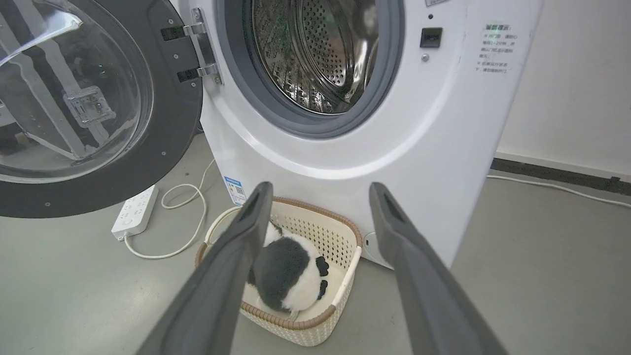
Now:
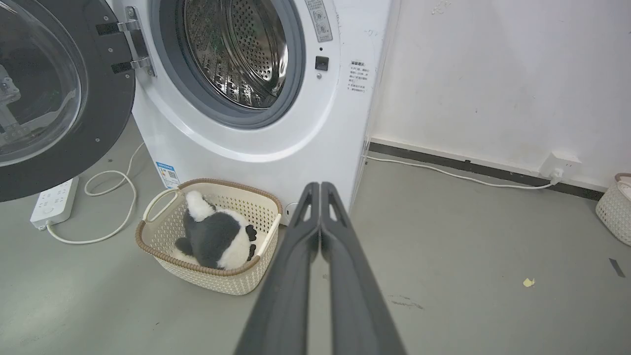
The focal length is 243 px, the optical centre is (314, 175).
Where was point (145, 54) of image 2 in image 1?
[212, 60]
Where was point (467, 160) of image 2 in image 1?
[615, 178]
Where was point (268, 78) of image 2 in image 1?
[341, 83]
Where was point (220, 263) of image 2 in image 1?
[285, 303]
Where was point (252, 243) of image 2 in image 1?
[323, 279]
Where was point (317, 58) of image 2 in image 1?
[424, 31]
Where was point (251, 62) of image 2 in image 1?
[322, 68]
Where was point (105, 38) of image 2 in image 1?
[170, 43]
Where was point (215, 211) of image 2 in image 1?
[281, 235]
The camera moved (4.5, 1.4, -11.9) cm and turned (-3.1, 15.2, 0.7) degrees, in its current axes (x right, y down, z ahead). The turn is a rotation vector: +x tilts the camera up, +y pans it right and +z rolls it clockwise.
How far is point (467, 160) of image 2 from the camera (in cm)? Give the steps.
Same point in image 1: (615, 178)
Lens distortion: too large to triangulate
Depth ~ 96.1 cm
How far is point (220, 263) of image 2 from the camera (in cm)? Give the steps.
Same point in image 1: (285, 303)
Lens distortion: small
Without the rotation = (285, 303) rotated by (3.1, -15.2, -0.7) degrees = (219, 295)
Shift in y = 295 - 263 = 32 px
Pixels from centre = 295 - 175 = 120 px
Depth = (focal length * move down - pixels from centre * move ahead) / shift = (243 * 1.4 - 120 * (-11.9)) / 32 = (340.2 - (-1428)) / 32 = 1768.2 / 32 = 55.3 cm
